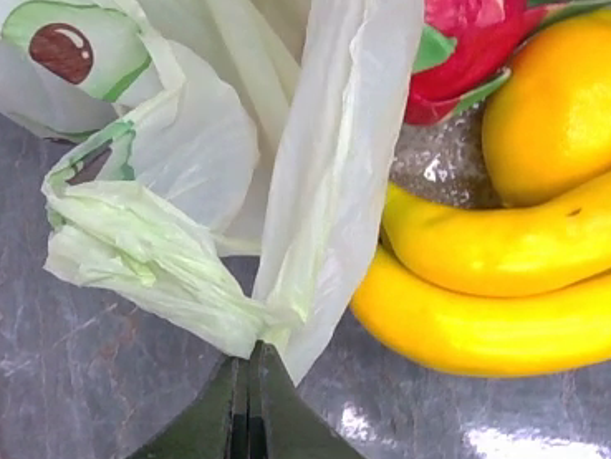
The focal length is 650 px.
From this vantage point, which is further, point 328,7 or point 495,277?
point 495,277

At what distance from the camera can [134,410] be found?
0.36 m

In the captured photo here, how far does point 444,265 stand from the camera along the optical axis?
0.881ft

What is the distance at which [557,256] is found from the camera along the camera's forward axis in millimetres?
260

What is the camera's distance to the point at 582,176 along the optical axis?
27.7 centimetres

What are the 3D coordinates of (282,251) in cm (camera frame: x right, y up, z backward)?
(-0.6, -0.6, -16.2)

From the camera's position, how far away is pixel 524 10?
0.28m

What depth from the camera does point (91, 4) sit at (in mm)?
197

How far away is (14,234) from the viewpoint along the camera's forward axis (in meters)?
0.37

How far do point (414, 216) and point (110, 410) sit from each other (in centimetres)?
20.9

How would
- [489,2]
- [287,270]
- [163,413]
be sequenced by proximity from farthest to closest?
[163,413]
[489,2]
[287,270]

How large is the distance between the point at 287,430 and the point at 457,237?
186 millimetres

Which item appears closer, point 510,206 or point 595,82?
point 595,82

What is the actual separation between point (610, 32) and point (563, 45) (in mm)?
19

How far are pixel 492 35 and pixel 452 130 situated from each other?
0.250ft

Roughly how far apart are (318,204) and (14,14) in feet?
0.36

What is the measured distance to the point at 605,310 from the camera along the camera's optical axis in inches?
10.55

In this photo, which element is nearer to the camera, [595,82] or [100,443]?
[595,82]

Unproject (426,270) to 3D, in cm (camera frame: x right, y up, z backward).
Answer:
(5.0, -1.8, -27.3)

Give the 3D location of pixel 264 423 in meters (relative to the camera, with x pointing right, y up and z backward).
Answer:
(-0.006, -0.029, -0.096)

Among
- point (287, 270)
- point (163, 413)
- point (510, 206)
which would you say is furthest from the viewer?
point (163, 413)

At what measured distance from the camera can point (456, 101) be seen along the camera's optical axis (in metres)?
0.28

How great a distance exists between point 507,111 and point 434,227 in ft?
0.21
